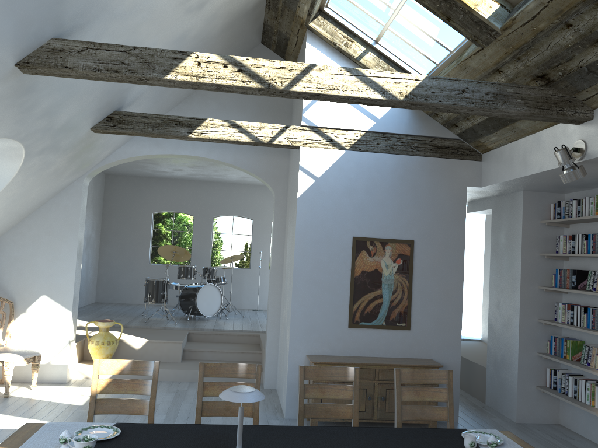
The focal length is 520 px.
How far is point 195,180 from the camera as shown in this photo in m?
12.1

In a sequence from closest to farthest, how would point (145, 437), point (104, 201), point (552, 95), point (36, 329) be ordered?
point (145, 437)
point (552, 95)
point (36, 329)
point (104, 201)

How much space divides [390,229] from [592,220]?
2.14 meters

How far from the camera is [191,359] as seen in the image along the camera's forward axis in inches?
311

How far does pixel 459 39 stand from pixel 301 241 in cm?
267

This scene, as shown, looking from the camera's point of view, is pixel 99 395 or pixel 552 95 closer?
pixel 552 95

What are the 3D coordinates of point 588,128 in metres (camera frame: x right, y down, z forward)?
(2.44, -0.81, 4.36)

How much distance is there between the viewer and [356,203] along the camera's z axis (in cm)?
603

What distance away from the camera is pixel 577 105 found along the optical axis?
4.29 metres

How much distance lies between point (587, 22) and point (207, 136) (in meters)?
3.83

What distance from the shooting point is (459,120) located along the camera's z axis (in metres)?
5.84

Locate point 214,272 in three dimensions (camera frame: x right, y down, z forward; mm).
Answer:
(-1674, 949, 10203)

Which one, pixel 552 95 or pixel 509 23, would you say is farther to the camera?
pixel 552 95

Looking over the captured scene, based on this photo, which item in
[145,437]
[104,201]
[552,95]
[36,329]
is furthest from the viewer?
[104,201]

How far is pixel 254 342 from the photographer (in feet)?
28.5

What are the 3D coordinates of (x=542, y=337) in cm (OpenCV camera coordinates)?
(292, 136, 622)

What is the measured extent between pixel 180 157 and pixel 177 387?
10.3ft

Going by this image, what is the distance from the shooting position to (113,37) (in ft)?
14.4

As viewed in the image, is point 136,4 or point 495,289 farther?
point 495,289

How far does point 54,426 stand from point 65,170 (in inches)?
156

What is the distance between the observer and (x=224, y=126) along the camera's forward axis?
593cm

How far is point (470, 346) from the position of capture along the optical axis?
8624 millimetres

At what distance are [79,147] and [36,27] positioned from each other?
2.55 metres
